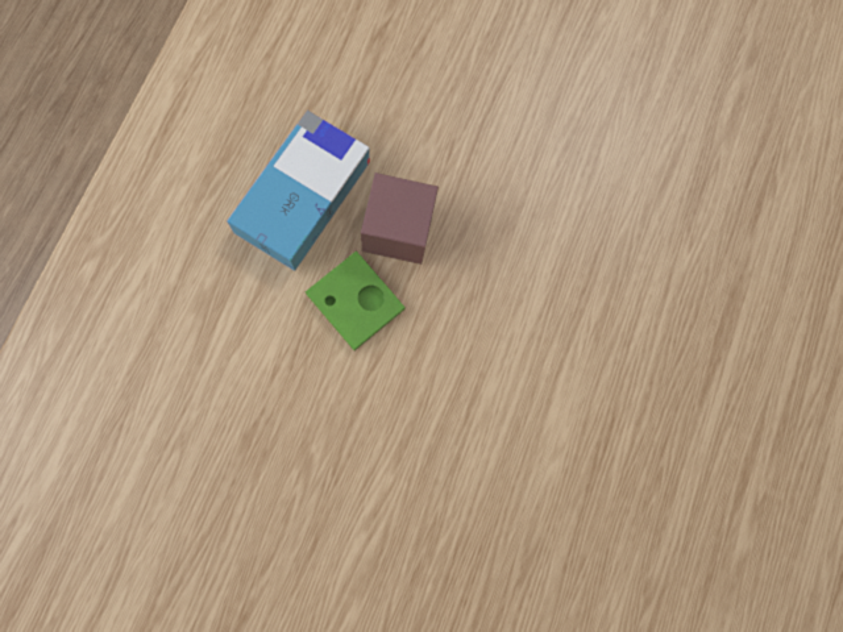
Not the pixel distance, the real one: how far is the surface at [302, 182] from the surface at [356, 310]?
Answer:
11.1 centimetres
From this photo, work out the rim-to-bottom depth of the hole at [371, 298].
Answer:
0.8 centimetres
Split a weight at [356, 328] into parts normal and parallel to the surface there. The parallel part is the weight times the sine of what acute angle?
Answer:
0 degrees
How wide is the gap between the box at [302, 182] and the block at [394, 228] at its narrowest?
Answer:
2.0 centimetres
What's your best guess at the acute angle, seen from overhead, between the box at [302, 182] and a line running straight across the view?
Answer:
58 degrees
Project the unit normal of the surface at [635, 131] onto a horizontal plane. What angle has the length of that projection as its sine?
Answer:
0 degrees
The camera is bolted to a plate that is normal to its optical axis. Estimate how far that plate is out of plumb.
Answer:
78 degrees
